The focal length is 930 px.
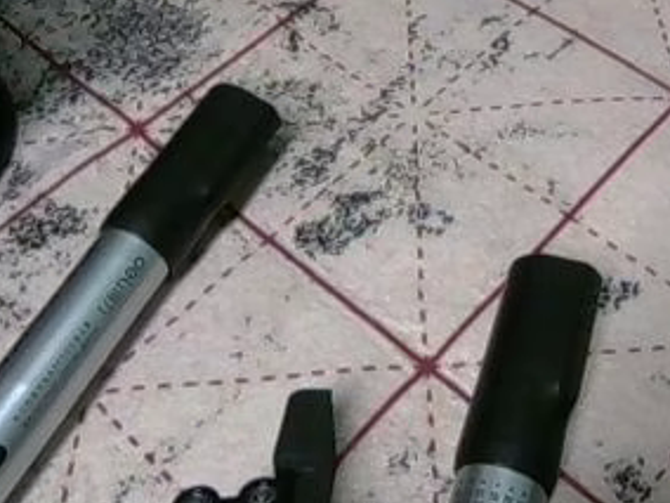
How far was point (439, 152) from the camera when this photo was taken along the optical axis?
228mm

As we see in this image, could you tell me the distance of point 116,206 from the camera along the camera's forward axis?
21.2 centimetres

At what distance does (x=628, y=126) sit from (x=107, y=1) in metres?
0.153

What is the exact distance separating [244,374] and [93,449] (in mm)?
31

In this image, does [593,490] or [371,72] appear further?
[371,72]

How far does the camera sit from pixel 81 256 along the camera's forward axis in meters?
0.223

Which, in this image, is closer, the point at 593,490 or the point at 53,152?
the point at 593,490

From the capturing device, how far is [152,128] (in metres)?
0.242

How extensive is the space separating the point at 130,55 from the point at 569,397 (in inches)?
6.05

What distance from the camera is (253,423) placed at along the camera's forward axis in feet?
0.641

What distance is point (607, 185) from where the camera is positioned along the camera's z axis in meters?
0.216

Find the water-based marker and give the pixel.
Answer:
[522, 381]

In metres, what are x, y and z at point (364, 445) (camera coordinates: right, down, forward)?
(0.006, 0.037, 0.190)

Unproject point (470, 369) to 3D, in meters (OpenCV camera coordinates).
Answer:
(0.028, 0.024, 0.195)

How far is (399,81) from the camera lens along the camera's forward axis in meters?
0.243

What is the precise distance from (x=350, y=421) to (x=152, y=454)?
3.9cm

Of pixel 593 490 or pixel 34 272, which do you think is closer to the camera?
pixel 593 490

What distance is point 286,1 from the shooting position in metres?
0.265
